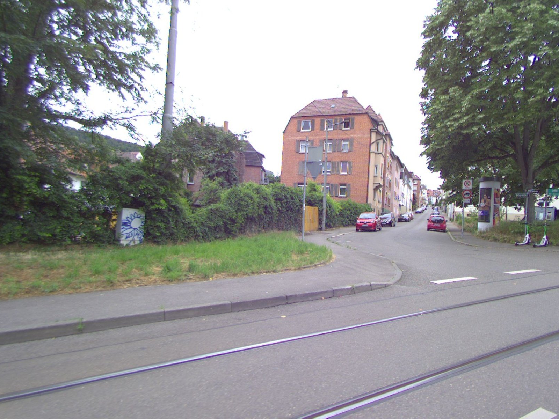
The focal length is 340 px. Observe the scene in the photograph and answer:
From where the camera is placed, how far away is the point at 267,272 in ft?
25.3

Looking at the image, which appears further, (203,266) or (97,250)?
(97,250)

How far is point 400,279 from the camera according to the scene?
788cm

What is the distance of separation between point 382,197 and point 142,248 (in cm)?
5088

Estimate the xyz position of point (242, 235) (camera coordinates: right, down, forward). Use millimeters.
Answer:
(-1579, 1067, 15014)

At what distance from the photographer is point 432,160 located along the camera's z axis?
72.2ft

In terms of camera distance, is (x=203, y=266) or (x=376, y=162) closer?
(x=203, y=266)

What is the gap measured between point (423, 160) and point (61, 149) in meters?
21.4

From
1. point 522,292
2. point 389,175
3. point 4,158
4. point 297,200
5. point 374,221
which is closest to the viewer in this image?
point 522,292

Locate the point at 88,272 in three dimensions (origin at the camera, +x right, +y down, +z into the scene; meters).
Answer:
(-3.79, 1.20, 6.97)

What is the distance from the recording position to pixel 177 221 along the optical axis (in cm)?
1309

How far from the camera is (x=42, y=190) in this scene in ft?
31.8

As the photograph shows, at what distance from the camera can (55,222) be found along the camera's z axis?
10.2 metres

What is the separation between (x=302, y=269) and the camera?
26.9 ft

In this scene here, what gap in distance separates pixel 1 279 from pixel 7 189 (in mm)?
4364

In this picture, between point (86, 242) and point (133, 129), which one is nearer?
point (86, 242)

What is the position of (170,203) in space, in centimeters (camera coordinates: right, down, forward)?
(-379, -21, 1214)

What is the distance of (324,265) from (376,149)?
40481 millimetres

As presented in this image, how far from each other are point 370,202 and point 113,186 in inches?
1559

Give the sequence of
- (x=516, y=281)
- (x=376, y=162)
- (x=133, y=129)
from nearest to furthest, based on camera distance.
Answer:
(x=516, y=281) → (x=133, y=129) → (x=376, y=162)

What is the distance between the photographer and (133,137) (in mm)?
14703

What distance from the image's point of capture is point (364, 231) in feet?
79.6

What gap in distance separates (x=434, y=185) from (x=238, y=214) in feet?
86.7
